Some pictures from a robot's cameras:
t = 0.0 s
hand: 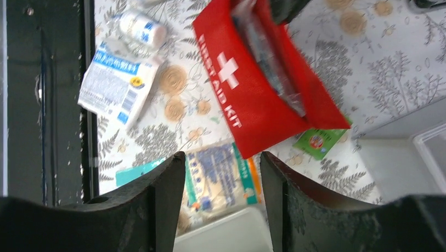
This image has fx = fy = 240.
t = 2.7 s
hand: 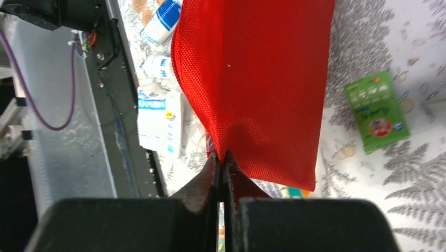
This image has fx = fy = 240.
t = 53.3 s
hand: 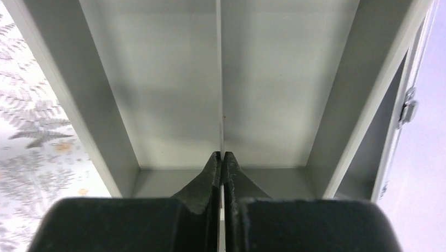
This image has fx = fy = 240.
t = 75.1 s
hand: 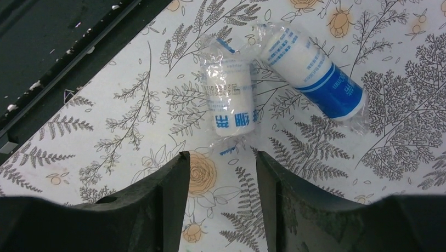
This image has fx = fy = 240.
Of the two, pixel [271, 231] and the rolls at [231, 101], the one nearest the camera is pixel [271, 231].
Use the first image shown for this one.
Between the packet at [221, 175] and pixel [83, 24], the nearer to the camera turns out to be the packet at [221, 175].
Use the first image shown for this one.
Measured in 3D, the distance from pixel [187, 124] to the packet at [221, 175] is 3in.
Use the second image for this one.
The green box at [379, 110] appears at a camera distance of 8in.
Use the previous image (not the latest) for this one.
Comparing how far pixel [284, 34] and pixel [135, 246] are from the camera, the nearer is pixel [135, 246].
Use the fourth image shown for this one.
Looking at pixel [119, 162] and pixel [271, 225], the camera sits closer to pixel [271, 225].
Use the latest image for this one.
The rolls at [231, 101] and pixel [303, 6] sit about 4in from each other.
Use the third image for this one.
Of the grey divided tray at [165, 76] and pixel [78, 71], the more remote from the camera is the grey divided tray at [165, 76].
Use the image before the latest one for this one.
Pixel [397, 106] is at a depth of 7in.
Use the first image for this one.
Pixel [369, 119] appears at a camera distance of 11in.
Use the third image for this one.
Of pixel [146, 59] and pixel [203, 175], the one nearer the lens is pixel [203, 175].
